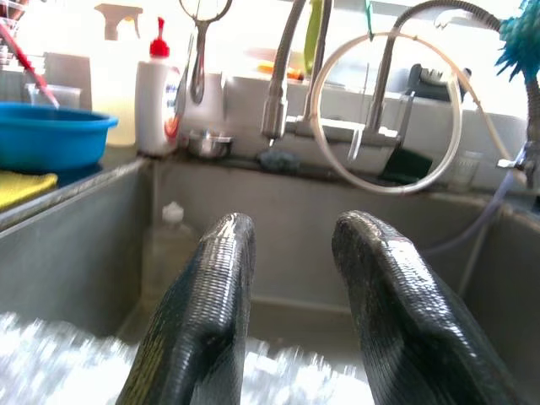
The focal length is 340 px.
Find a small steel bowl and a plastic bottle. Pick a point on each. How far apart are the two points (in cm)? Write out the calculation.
Small steel bowl: at (207, 145), depth: about 50.8 cm
Plastic bottle: at (158, 78), depth: about 46.9 cm
Difference across the image: about 10.8 cm
Depth difference = 50.8 - 46.9 = 3.9 cm
Total distance = sqrt(difference across the image^2 + depth difference^2) = sqrt(10.8^2 + 3.9^2) = 11.5 cm
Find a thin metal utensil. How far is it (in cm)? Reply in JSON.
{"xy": [205, 18], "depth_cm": 50.0}
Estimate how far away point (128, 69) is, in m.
0.49
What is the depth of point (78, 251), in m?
0.33
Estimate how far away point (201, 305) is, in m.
0.06
